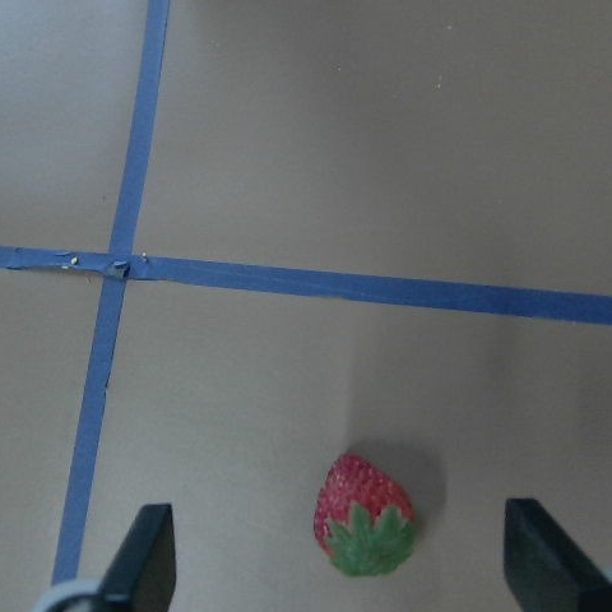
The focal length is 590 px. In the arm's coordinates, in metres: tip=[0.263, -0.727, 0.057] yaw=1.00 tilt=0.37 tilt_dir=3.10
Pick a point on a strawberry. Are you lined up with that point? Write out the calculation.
Strawberry: pixel (364, 513)
Spot straight below the gripper: (347, 508)
Error right in the image ~ 0.006 m
Error up in the image ~ -0.001 m
Image right, in the arm's axes = (cos(yaw), sin(yaw)) = (cos(1.00), sin(1.00)) = (0.540, 0.841)
Image up, in the arm's axes = (-sin(yaw), cos(yaw)) = (-0.841, 0.540)
Move = error right * image right + error up * image up = 0.006 * (0.540, 0.841) + (-0.001) * (-0.841, 0.540) = (0.004, 0.005) m
Target = tip + move = (0.263, -0.727) + (0.004, 0.005) = (0.267, -0.722) m
Length of the move = sqrt(0.004**2 + 0.005**2) = 0.006 m
Lined up (within 0.02 m)? 0.006 < 0.02, so yes
